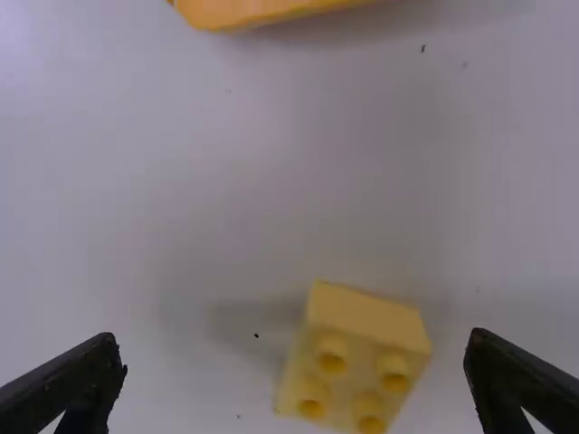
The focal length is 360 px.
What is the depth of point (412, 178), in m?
0.090
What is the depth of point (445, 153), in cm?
8.6
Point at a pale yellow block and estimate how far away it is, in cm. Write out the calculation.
Pixel: (355, 361)
Opposite edges: (292, 343), (414, 384)
Span in the image = √((414 − 292)² + (384 − 343)²) = 129 px
Real span ≈ 3.2 cm
Distance from the camera = focal length × real span / span in the image = 360 × 3.2 / 129 = 8.9 cm
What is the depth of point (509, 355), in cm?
7.5
